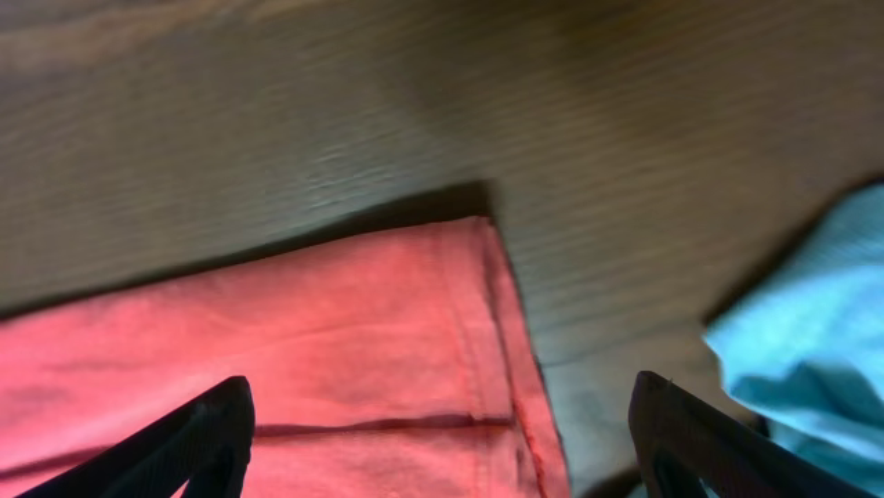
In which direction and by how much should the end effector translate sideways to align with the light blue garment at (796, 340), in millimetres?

Right 141 mm

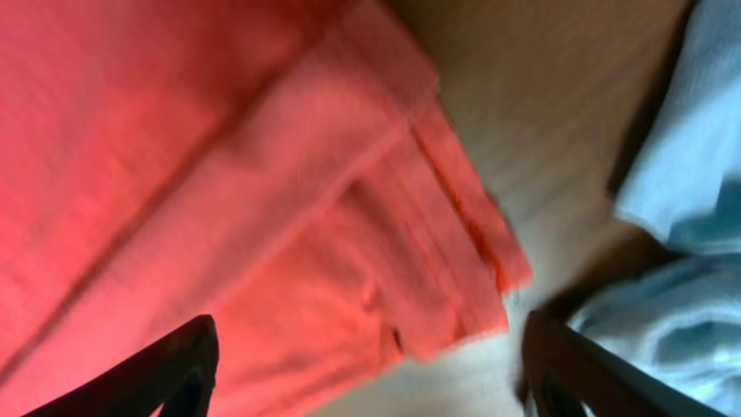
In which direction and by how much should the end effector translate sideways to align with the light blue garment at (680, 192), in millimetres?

Right 116 mm

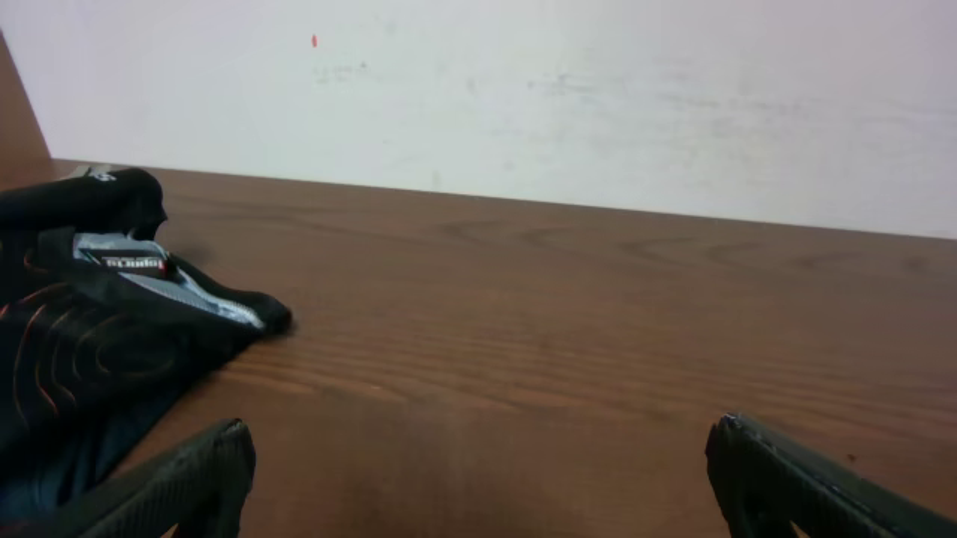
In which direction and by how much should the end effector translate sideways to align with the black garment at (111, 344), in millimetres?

Left 196 mm

